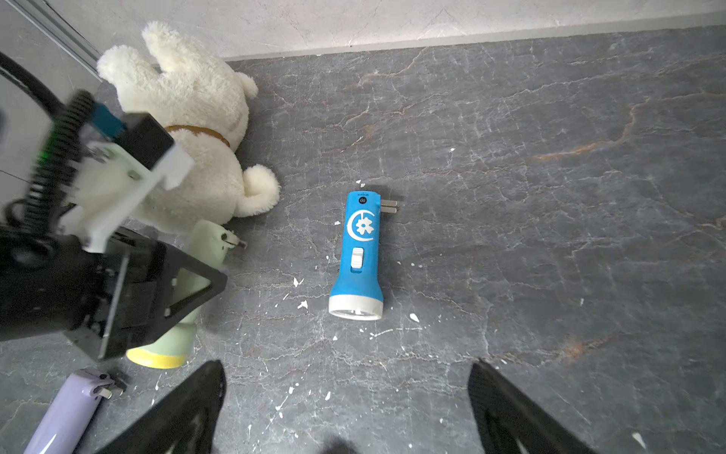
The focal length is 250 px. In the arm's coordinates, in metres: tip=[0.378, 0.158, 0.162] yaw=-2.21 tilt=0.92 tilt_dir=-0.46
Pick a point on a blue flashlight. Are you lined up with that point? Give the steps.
Blue flashlight: pixel (359, 255)
Where the gripper would land if it went straight down: (388, 363)
Gap right in the picture ~ -0.019 m
Gap up in the picture ~ 0.082 m
Picture right, in the arm's axes = (cos(yaw), sin(yaw)) = (cos(-2.21), sin(-2.21)) = (-0.597, -0.803)
Picture up, in the arm's axes = (-sin(yaw), cos(yaw)) = (0.803, -0.597)
Move = gap right * picture right + gap up * picture up = -0.019 * (-0.597, -0.803) + 0.082 * (0.803, -0.597) = (0.077, -0.034) m
Goal = tip + move = (0.378, 0.158) + (0.077, -0.034) = (0.455, 0.124) m
Distance to move = sqrt(0.077**2 + (-0.034)**2) = 0.084 m
Lined up (within 0.02 m)? 0.084 >= 0.02, so no
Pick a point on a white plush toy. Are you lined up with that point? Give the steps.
White plush toy: pixel (197, 117)
Where the gripper would land if it went straight down: (388, 363)
Gap right in the picture ~ -0.199 m
Gap up in the picture ~ 0.234 m
Picture right, in the arm's axes = (cos(yaw), sin(yaw)) = (cos(-2.21), sin(-2.21)) = (-0.597, -0.803)
Picture up, in the arm's axes = (-sin(yaw), cos(yaw)) = (0.803, -0.597)
Move = gap right * picture right + gap up * picture up = -0.199 * (-0.597, -0.803) + 0.234 * (0.803, -0.597) = (0.307, 0.020) m
Goal = tip + move = (0.378, 0.158) + (0.307, 0.020) = (0.685, 0.178) m
Distance to move = sqrt(0.307**2 + 0.020**2) = 0.308 m
Lined up (within 0.02 m)? 0.308 >= 0.02, so no
